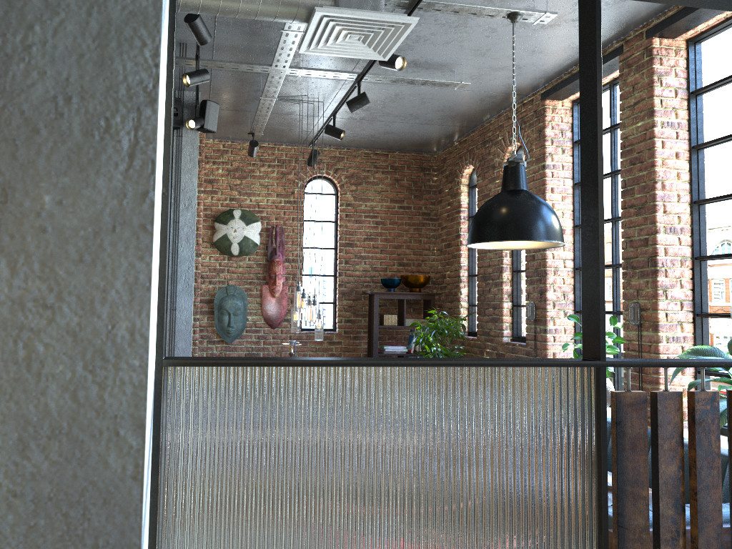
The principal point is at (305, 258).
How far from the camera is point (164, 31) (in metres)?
0.86

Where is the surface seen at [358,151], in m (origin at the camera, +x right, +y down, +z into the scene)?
(0.60, -1.22, 7.23)

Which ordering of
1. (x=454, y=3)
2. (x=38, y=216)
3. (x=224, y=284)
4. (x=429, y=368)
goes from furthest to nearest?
(x=224, y=284) > (x=454, y=3) > (x=429, y=368) > (x=38, y=216)

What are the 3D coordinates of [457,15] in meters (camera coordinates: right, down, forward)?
(0.94, -1.51, 3.91)

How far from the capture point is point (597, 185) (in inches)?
42.1

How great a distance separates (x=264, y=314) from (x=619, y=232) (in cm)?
365

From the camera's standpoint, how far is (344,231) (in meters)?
7.13

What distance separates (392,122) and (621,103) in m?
2.42

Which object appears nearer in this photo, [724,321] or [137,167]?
[137,167]

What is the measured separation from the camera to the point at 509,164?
11.5 feet

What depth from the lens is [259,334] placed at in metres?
6.88

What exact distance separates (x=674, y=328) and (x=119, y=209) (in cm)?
389

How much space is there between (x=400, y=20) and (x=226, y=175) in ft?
13.7

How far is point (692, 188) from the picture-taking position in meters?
3.86

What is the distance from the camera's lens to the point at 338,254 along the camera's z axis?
7120 mm

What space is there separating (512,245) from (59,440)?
3369 mm

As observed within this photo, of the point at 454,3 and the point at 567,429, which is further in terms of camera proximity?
the point at 454,3

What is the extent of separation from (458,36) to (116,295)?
3960 mm

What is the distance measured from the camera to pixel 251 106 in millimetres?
5806

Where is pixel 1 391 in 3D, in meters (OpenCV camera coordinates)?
(-0.37, 0.16, 0.76)

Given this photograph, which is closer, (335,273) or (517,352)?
(517,352)

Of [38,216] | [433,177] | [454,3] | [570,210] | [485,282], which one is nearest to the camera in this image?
[38,216]

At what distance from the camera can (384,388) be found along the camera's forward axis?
0.99 metres
